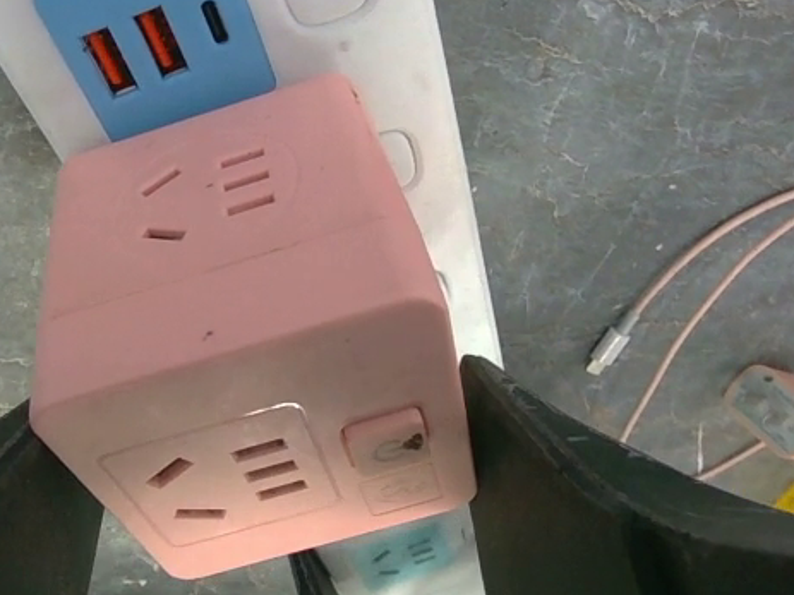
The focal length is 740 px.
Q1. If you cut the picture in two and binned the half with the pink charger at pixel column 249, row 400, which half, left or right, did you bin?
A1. left

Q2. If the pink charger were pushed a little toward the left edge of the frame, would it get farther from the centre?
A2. yes

